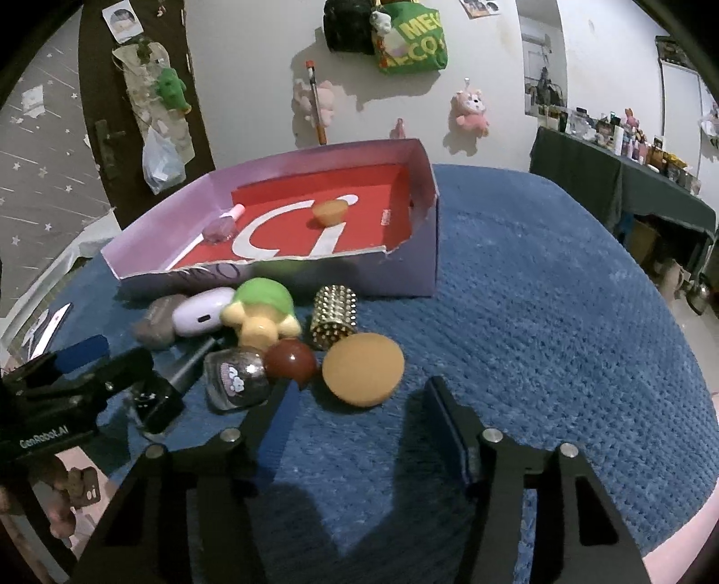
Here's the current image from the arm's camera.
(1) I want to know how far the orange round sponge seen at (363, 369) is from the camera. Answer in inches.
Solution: Somewhere near 4.8 inches.
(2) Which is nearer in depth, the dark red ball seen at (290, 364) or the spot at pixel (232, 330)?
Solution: The dark red ball seen at (290, 364), I think.
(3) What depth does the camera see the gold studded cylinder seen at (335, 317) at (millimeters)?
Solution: 141 millimeters, roughly.
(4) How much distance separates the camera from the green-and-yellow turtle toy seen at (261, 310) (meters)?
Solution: It's about 0.143 meters away.
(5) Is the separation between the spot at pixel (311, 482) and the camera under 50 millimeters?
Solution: no
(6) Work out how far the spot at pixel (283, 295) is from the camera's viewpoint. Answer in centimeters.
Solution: Roughly 15.5 centimeters.
